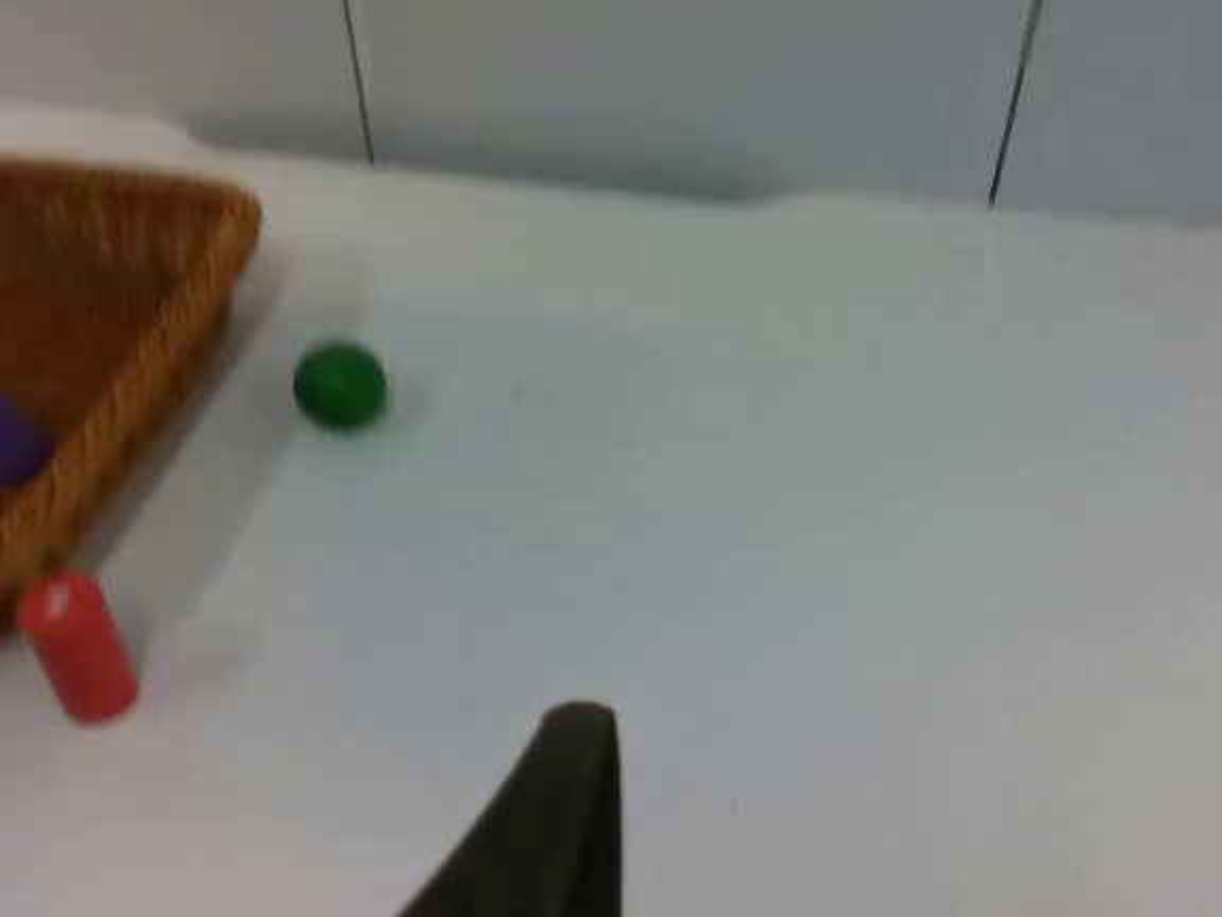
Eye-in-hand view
Tell me the width of the green ball at (336, 381) in the real world.
Answer: 4.2 centimetres
Report the depth value at the green ball at (336, 381).
Answer: 61.1 centimetres
